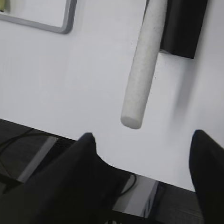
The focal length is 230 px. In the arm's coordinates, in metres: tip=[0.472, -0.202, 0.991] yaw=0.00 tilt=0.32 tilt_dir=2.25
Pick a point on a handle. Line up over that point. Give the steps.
Handle: at (142, 63)
Where the gripper would land: (171, 92)
Gap right in the picture ≈ -0.013 m
Gap up in the picture ≈ 0.044 m
Picture right, in the arm's axes = (cos(yaw), sin(yaw)) = (cos(0.00), sin(0.00)) = (1.000, 0.000)
Picture up, in the arm's axes = (-sin(yaw), cos(yaw)) = (0.000, 1.000)
Move = gap right × picture right + gap up × picture up = -0.013 × (1.000, 0.000) + 0.044 × (0.000, 1.000) = (-0.013, 0.044) m
Target = tip + move = (0.472, -0.202) + (-0.013, 0.044) = (0.459, -0.158) m
Length of the move = √((-0.013)² + 0.044²) = 0.046 m
Already lined up (within 0.02 m)? 0.046 ≥ 0.02, so no
